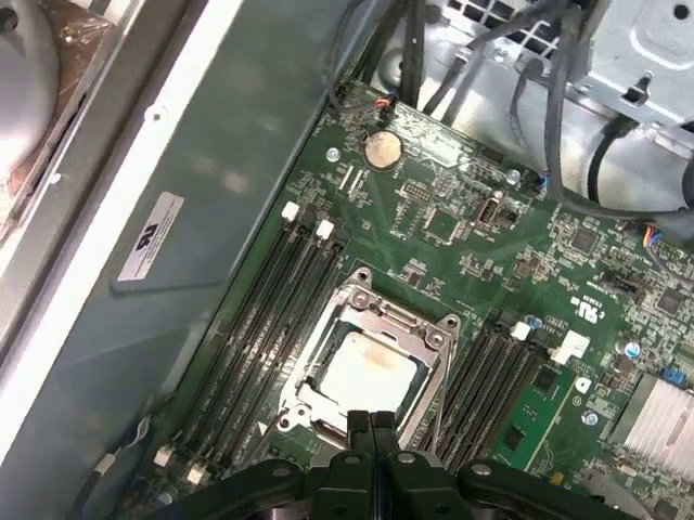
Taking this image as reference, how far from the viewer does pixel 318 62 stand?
0.198 meters

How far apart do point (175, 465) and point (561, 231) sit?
0.245m

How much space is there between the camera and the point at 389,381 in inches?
9.11

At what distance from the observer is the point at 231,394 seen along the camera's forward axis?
240mm

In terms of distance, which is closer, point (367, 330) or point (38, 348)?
point (38, 348)

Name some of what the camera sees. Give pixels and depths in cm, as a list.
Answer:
- silver cpu cover (425, 330): 23.4 cm

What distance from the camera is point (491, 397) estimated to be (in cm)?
23.4

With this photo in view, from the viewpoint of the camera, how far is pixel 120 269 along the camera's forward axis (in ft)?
0.405

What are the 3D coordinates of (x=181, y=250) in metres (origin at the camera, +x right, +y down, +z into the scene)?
(-0.060, -0.005, 0.158)

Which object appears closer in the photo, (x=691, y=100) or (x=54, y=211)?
(x=54, y=211)

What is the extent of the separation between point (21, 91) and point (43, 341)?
0.214 metres

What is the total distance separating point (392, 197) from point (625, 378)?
16.3cm

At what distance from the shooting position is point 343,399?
0.233 meters

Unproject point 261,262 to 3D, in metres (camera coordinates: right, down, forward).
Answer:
(-0.046, -0.001, 0.241)

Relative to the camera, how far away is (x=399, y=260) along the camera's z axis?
0.787 feet

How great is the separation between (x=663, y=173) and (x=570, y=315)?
0.340 ft

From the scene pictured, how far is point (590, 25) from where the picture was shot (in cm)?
16.2

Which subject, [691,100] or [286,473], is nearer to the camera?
[286,473]
